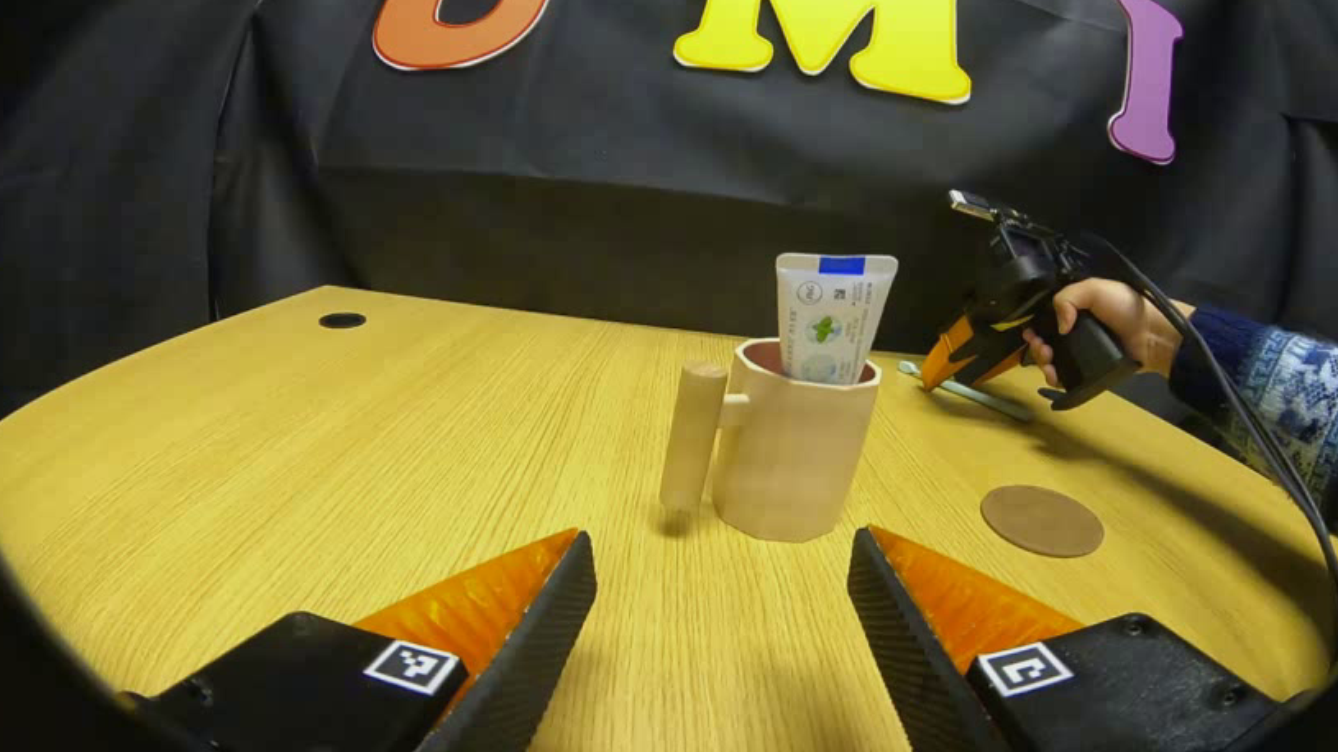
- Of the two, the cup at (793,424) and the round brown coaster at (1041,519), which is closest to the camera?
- the cup
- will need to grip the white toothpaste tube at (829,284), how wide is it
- ~4.0 cm
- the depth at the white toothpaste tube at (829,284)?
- ~19.4 cm
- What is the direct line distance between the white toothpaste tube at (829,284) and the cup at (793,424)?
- ~7.0 cm
